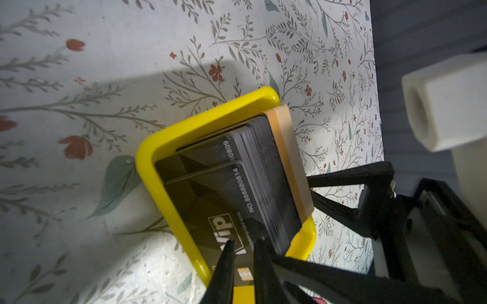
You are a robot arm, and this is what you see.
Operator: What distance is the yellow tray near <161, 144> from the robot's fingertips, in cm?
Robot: around 7 cm
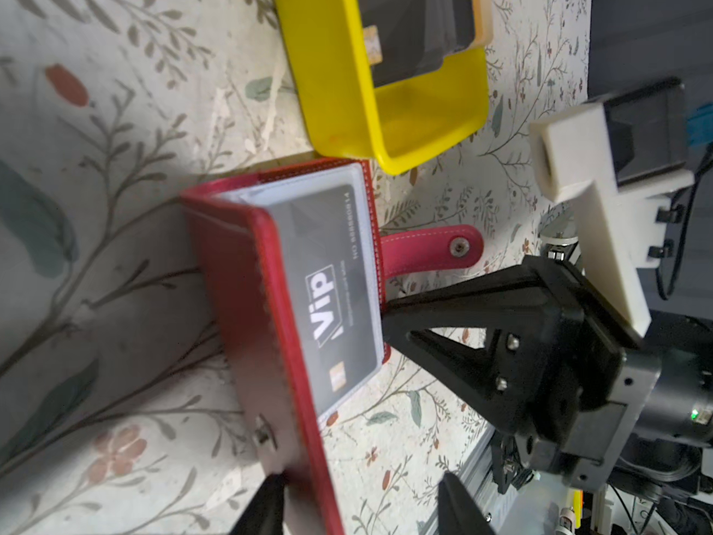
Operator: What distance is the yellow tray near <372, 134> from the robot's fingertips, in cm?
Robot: around 10 cm
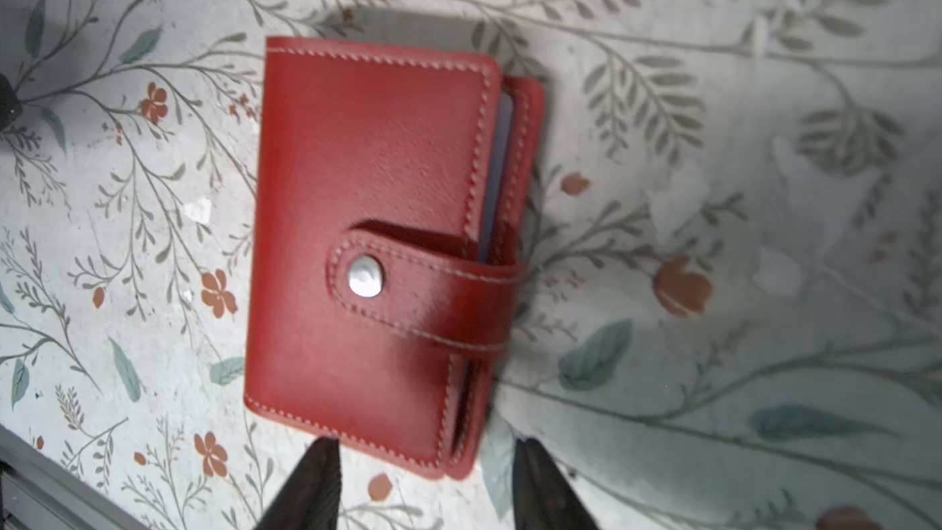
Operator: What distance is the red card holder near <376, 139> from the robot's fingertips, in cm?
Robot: around 7 cm
